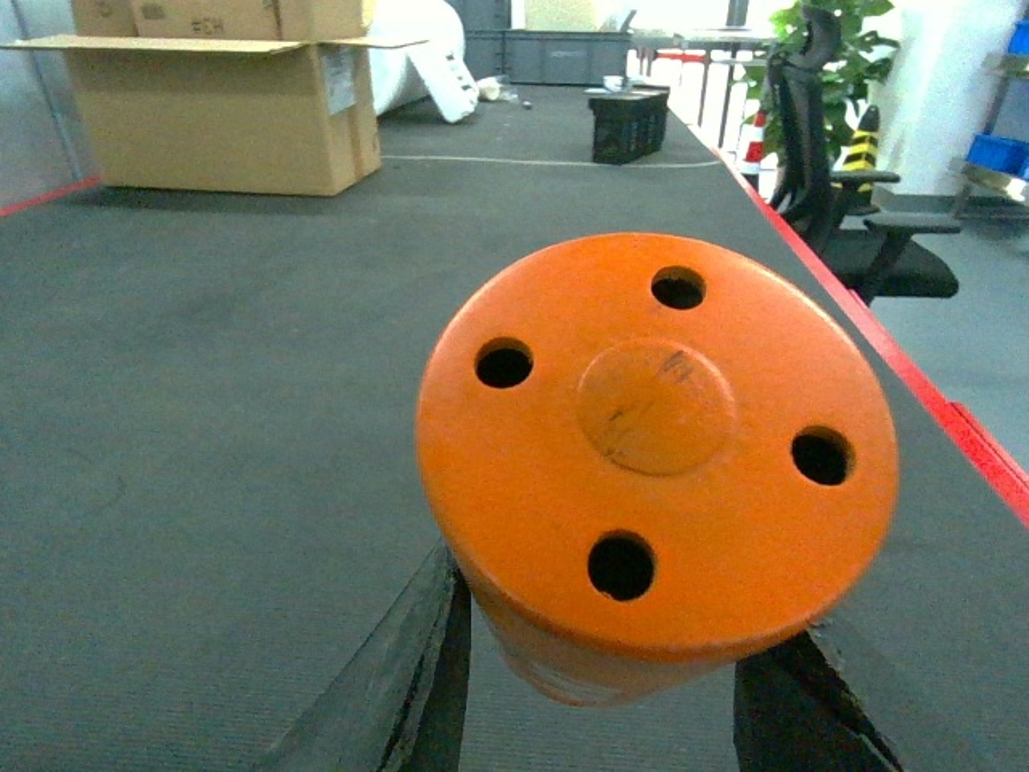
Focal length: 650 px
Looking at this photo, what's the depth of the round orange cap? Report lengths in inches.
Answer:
2.4
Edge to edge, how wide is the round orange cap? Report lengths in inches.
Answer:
1.9
